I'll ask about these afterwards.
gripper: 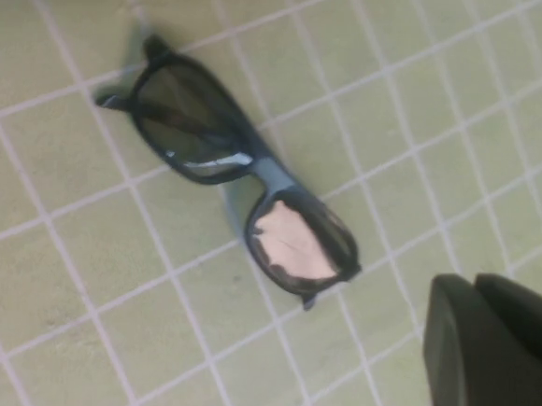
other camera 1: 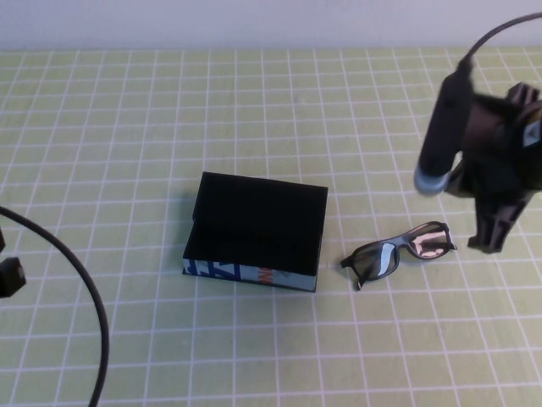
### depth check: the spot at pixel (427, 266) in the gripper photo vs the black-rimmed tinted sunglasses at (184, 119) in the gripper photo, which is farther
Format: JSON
{"value": "spot at pixel (427, 266) in the gripper photo"}

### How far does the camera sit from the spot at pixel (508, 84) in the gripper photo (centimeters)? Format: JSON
{"value_cm": 37}

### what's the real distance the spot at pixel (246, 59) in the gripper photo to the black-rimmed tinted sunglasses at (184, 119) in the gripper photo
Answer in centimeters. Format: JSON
{"value_cm": 5}

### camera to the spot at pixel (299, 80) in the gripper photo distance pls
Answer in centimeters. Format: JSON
{"value_cm": 30}

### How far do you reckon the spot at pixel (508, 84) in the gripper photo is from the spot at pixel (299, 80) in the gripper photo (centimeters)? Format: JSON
{"value_cm": 15}

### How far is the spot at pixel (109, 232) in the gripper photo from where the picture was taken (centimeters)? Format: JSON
{"value_cm": 25}

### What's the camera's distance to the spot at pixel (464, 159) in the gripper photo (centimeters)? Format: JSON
{"value_cm": 35}

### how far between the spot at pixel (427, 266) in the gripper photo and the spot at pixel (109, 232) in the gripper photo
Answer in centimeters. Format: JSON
{"value_cm": 18}

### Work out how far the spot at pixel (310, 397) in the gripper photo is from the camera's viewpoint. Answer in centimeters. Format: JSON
{"value_cm": 30}

